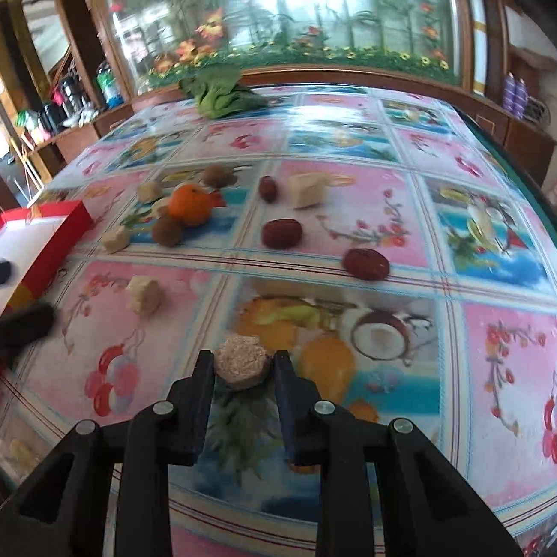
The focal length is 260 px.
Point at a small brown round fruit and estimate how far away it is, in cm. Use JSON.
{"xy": [268, 188], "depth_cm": 19.8}
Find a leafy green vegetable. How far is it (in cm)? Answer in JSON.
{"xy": [219, 95], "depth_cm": 35.0}
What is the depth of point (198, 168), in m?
0.267
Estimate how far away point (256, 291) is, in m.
0.157
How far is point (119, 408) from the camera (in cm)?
12.5
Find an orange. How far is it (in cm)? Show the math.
Position in the image: (190, 205)
Endpoints: (179, 222), (202, 188)
Size in the image = sqrt((202 - 179)^2 + (222 - 188)^2) = 41 px
Physical size ≈ 3.0 cm
Depth = focal length * physical size / size in the image = 260 * 3.0 / 41 = 19.0 cm
